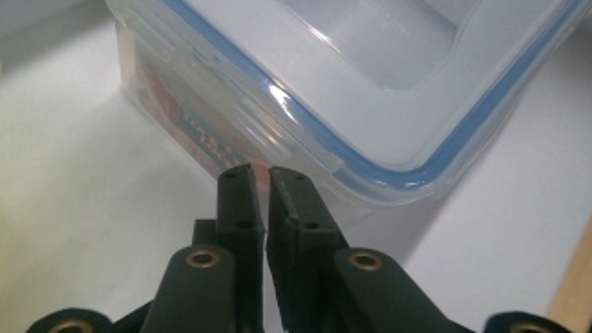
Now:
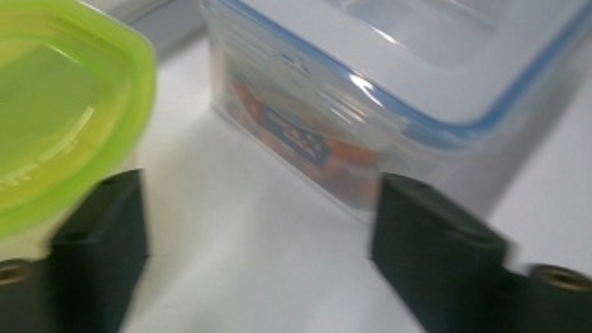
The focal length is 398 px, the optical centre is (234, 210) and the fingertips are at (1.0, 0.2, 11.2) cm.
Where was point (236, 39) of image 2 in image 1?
[140, 21]
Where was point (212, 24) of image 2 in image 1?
out of view
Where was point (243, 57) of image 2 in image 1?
[150, 49]
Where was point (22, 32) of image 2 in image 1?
out of view
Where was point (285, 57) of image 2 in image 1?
[198, 53]
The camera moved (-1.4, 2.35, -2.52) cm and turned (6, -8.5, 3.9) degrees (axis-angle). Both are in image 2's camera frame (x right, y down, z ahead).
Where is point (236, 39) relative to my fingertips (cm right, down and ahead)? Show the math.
Match in image 1: (140, 21)
Lens distortion: small
Corrected for the turn = (140, 21) rotated by (-6, 8.5, -3.9) degrees = (193, 78)
Disparity in x = 193 - 236 = -43 px
Pixels from centre = 193 - 234 = -41 px
Depth = (focal length * move right - pixels from centre * move ahead) / disparity = (398 * (-1.4) - (-41) * (-2.52)) / (-43) = (-557.2 - 103.32) / (-43) = -660.52 / (-43) = 15.4 cm
Right of the camera = (x - centre x) * depth / focal length = (236 - 234) * 15.4 / 398 = 0.1 cm
Down from the camera = (y - centre y) * depth / focal length = (39 - 210) * 15.4 / 398 = -6.6 cm
Offset = (right, down, depth) - fingertips = (0.1, -6.6, 15.4) - (1.0, 0.2, 11.2) = (-0.9, -6.8, 4.2) cm
Would closing now pinch that exact spot? no
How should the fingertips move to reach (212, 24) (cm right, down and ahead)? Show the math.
Match in image 1: out of view, so can't triangulate
Estimated depth ~ 16.2 cm
Right of the camera = (x - centre x) * depth / focal length = (212 - 234) * 16.2 / 398 = -0.9 cm
Down from the camera = (y - centre y) * depth / focal length = (24 - 210) * 16.2 / 398 = -7.6 cm
Offset = (right, down, depth) - fingertips = (-0.9, -7.6, 16.2) - (1.0, 0.2, 11.2) = (-1.9, -7.8, 5.0) cm
Would closing now pinch that exact spot? no
